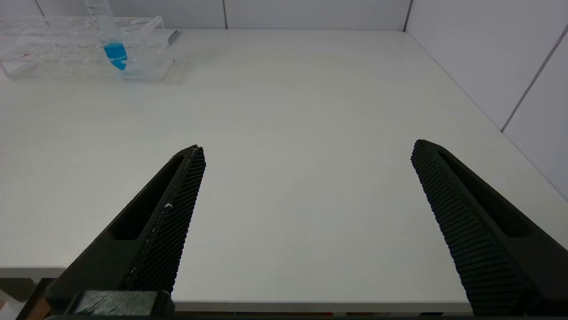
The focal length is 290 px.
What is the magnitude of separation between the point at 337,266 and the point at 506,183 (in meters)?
0.222

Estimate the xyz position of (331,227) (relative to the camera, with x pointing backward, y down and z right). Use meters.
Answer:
(-0.277, 0.061, 0.043)

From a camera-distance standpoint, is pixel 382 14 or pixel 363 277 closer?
pixel 363 277

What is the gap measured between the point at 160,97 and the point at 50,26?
25.8 cm

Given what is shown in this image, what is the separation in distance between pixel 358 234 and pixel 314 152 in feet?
0.405

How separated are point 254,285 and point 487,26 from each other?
0.467m

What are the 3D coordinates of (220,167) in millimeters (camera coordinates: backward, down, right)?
(-340, 5, -77)

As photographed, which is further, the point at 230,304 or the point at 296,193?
the point at 296,193

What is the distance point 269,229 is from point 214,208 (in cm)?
6.2

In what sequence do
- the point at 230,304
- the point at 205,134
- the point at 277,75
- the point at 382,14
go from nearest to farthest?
the point at 230,304 < the point at 205,134 < the point at 277,75 < the point at 382,14

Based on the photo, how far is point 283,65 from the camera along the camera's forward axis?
0.549m

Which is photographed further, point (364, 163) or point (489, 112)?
point (489, 112)

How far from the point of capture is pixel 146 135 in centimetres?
38.4

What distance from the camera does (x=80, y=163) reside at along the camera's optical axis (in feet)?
1.120

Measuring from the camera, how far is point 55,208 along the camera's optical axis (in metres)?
0.292

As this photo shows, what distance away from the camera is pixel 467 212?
8.4 centimetres

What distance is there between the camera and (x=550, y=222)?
278 mm

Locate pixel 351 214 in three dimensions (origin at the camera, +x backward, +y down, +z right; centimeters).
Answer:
(-28.7, 5.1, 6.5)

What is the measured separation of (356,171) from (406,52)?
398 mm

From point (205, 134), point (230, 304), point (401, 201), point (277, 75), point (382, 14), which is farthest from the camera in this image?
point (382, 14)

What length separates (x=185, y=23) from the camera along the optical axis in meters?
0.706

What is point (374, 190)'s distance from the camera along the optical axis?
31.3 cm

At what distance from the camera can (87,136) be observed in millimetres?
381
